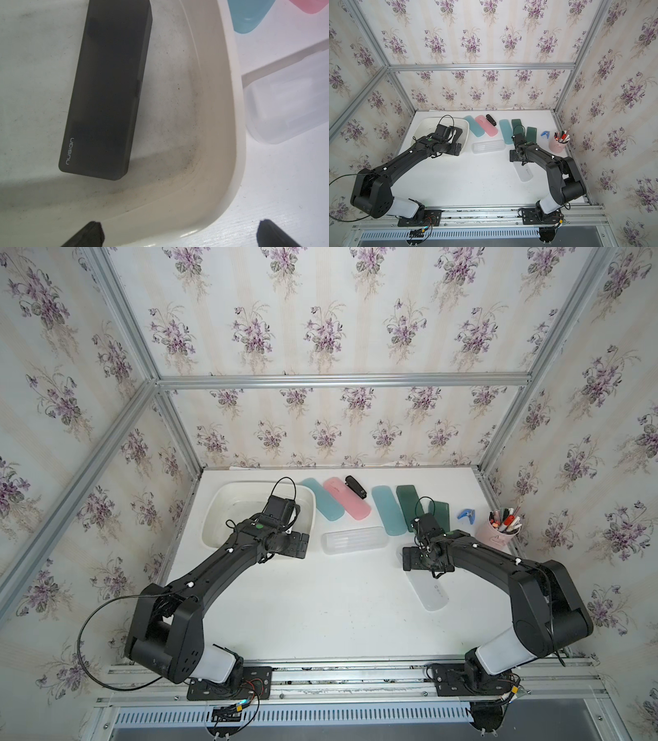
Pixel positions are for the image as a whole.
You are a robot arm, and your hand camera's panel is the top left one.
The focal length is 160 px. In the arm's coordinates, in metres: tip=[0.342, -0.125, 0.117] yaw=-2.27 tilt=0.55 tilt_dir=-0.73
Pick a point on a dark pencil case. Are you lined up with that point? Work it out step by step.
Dark pencil case: at (107, 86)
Spot straight below the gripper: (180, 187)
Offset right in the image ≈ -0.078 m
Offset up in the image ≈ 0.105 m
Image right, in the arm's axes = (cos(yaw), sin(yaw)) = (cos(-2.27), sin(-2.27)) = (-0.644, -0.765)
Image up, in the arm's axes = (-sin(yaw), cos(yaw)) = (0.765, -0.644)
Move = offset right × image right + offset up × image up = -0.078 × (-0.644, -0.765) + 0.105 × (0.765, -0.644) = (0.131, -0.008) m
Goal = tip + move = (0.342, -0.125) + (0.131, -0.008) = (0.473, -0.133) m
Distance to move = √(0.131² + (-0.008)²) = 0.131 m
Lined up (within 0.02 m)? 0.131 ≥ 0.02, so no
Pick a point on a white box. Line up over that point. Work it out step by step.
White box: at (237, 112)
Spot straight below the gripper: (180, 187)
Offset right in the image ≈ 0.044 m
Offset up in the image ≈ 0.069 m
Image right, in the arm's axes = (cos(yaw), sin(yaw)) = (cos(-2.27), sin(-2.27)) = (-0.644, -0.765)
Image up, in the arm's axes = (-sin(yaw), cos(yaw)) = (0.765, -0.644)
Move = offset right × image right + offset up × image up = 0.044 × (-0.644, -0.765) + 0.069 × (0.765, -0.644) = (0.024, -0.078) m
Goal = tip + move = (0.342, -0.125) + (0.024, -0.078) = (0.366, -0.203) m
Distance to move = √(0.024² + (-0.078)²) = 0.082 m
Already lined up (within 0.02 m)? 0.082 ≥ 0.02, so no
